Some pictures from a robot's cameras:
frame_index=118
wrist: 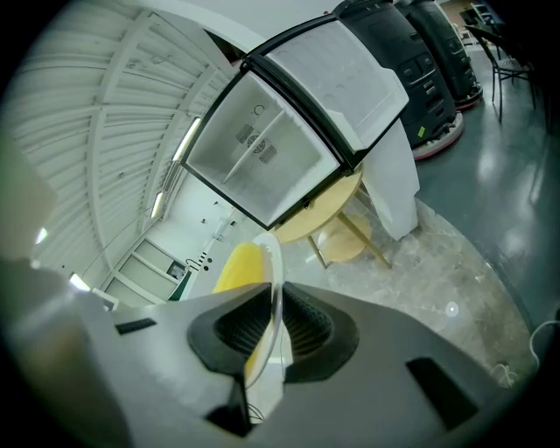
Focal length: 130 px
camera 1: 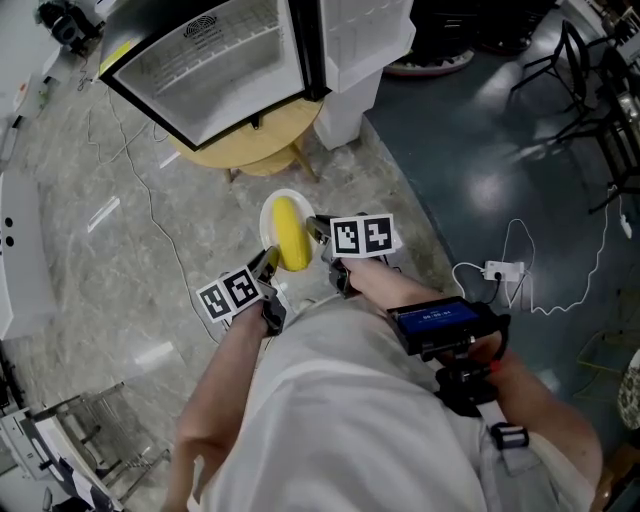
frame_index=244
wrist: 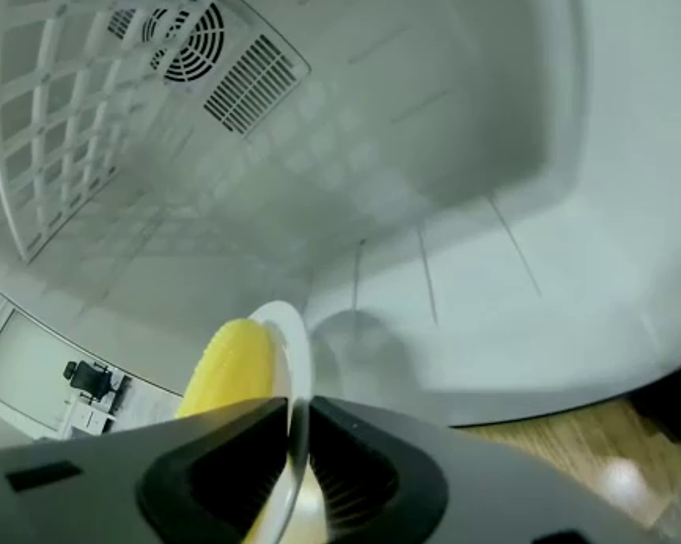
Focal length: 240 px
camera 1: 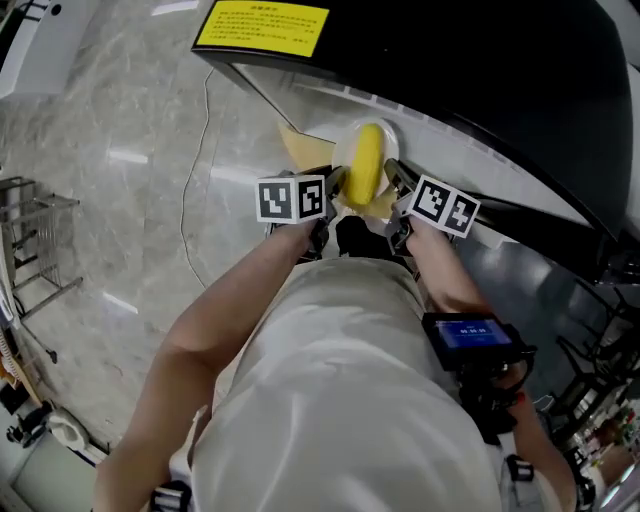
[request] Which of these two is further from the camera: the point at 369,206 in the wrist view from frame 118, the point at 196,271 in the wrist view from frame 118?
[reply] the point at 196,271 in the wrist view from frame 118
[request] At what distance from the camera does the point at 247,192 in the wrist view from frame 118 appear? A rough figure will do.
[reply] 607mm
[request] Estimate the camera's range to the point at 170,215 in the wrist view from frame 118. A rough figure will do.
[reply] 4429mm
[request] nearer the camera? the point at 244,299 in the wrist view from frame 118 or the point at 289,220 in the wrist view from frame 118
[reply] the point at 244,299 in the wrist view from frame 118
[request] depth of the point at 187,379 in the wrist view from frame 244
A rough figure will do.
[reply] 208mm
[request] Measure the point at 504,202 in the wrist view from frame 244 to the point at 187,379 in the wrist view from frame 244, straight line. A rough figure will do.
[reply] 339mm
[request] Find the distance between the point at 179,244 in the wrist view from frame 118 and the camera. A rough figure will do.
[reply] 4371mm
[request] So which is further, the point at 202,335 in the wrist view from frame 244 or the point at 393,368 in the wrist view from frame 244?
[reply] the point at 202,335 in the wrist view from frame 244
